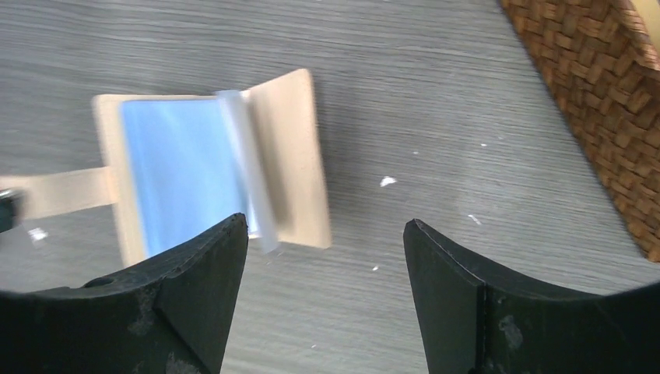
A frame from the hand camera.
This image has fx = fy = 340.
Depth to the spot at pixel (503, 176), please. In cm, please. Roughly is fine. 23 cm
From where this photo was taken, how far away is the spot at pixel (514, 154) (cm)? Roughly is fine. 22 cm
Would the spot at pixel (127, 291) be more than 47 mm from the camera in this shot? Yes
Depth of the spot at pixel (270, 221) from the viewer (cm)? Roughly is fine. 21 cm
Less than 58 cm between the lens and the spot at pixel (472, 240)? Yes
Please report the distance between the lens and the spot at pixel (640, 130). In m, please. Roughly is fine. 0.16 m
